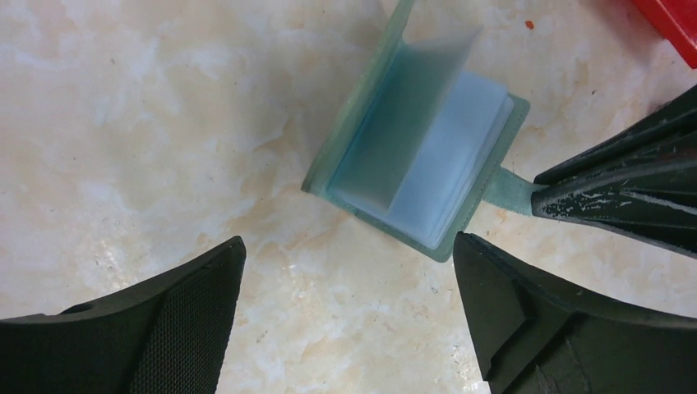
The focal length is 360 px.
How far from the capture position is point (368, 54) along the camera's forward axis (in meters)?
0.207

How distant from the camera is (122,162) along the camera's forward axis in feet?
0.591

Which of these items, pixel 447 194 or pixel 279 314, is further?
pixel 279 314

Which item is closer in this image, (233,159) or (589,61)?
(233,159)

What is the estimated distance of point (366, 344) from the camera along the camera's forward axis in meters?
0.230

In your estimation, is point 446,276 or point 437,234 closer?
point 437,234

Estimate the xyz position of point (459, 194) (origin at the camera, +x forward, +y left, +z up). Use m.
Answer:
(0.187, -0.055, 0.001)

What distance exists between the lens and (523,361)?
0.090m

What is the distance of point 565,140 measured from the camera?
0.829 feet

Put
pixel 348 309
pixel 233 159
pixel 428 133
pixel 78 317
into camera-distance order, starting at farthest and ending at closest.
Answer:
pixel 348 309
pixel 233 159
pixel 428 133
pixel 78 317

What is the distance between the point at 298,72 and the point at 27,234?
159 mm

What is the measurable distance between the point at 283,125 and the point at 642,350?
0.589ft

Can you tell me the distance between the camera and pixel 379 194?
0.176 meters

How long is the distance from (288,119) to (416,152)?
77 millimetres

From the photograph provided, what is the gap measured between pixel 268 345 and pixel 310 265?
5.4 cm

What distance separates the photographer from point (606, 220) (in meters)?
0.160

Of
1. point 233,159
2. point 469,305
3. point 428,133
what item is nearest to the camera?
point 469,305

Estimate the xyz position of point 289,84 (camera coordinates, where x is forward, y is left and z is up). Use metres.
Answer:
(0.198, 0.036, 0.063)

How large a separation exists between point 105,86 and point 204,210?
0.077 m

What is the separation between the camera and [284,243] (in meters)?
0.208

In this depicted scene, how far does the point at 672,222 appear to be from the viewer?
0.150 metres

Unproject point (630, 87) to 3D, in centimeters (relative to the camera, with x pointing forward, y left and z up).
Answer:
(26.3, -20.7, 8.2)

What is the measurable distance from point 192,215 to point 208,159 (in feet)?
0.104
